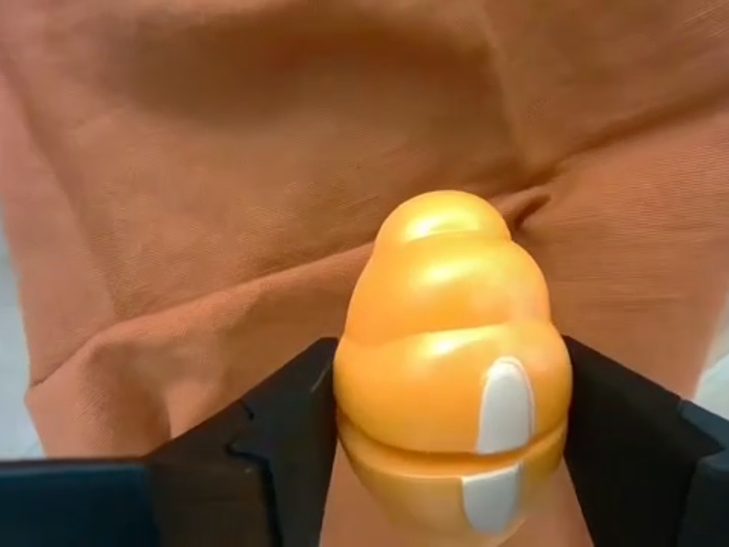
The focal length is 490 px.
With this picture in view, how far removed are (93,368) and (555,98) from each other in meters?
0.136

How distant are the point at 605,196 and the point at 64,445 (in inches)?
6.34

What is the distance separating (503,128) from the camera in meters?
0.123

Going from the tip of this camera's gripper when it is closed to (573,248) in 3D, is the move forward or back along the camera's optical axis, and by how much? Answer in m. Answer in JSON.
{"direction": "forward", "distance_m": 0.025}

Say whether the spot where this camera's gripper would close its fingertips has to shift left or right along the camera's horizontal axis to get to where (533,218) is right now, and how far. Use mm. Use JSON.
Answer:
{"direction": "right", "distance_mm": 29}

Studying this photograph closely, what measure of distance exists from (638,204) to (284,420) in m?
0.102

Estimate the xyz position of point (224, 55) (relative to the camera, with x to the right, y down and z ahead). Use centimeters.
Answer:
(-3.3, -5.2, 12.2)

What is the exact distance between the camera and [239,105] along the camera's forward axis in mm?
128

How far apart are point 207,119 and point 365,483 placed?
9.7 cm

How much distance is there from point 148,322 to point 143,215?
0.029 metres

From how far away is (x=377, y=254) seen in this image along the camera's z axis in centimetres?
9.7

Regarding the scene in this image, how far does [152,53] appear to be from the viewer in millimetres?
124

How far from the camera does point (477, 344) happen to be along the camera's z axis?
78mm

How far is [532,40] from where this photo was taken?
0.369 feet

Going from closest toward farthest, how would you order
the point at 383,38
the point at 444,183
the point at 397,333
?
the point at 397,333
the point at 383,38
the point at 444,183

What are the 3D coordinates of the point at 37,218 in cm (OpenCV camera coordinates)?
(-8.6, -1.5, 13.7)

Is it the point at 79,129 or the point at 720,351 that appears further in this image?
the point at 720,351

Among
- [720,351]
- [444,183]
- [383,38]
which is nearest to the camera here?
[383,38]

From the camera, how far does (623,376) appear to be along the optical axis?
8.1 centimetres

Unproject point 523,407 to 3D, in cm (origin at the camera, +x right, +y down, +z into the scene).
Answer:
(2.6, 2.2, 7.7)

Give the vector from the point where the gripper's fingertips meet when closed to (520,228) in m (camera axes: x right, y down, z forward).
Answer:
(0.026, -0.033, 0.034)

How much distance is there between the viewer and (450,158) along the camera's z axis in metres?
0.130

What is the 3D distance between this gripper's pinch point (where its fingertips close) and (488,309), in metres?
0.031

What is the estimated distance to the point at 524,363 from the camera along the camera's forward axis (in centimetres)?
7.8

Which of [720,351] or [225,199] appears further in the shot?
[720,351]

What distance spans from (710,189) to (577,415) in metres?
0.066

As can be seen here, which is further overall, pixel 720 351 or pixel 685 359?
pixel 720 351
